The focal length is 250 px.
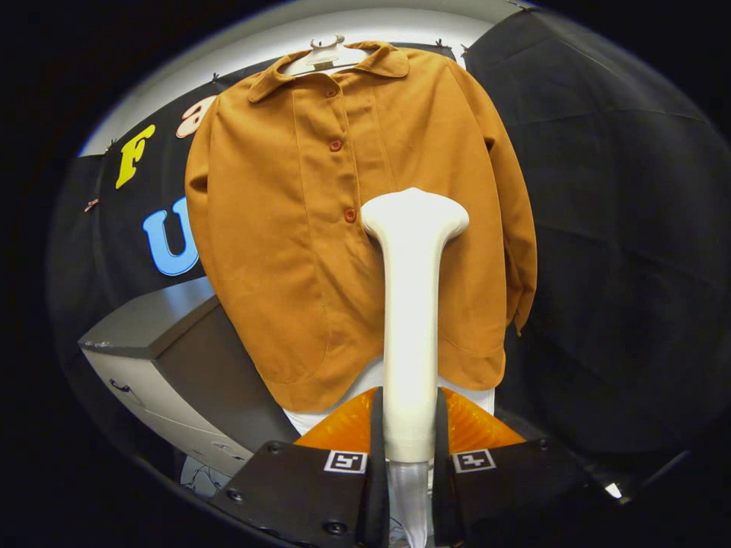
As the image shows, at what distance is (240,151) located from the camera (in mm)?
263

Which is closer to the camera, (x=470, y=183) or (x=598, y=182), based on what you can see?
(x=470, y=183)

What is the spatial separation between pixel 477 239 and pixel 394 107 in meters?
0.221

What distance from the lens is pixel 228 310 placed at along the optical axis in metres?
0.298

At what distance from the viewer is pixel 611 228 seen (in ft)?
1.118

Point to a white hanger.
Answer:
(326, 55)

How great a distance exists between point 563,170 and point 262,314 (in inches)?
29.71

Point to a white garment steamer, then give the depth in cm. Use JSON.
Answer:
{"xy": [412, 304], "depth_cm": 14.1}

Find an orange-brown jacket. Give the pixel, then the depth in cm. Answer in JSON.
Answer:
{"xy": [345, 228], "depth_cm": 27.8}

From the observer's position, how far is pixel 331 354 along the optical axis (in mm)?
304

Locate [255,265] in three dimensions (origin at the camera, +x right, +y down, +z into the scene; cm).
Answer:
(-13.7, -1.3, 28.7)

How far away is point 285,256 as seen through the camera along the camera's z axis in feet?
0.939

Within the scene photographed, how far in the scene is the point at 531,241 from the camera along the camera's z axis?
290mm

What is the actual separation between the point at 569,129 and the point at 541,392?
94.4 centimetres

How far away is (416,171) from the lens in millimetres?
263

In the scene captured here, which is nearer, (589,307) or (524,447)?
(524,447)

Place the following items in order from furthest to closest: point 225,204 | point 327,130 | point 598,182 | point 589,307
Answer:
point 589,307 > point 598,182 > point 225,204 > point 327,130

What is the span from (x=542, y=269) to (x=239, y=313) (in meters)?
0.739

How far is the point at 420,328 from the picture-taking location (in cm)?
13.4

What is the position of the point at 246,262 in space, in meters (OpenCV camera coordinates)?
(-0.150, -0.018, 0.286)
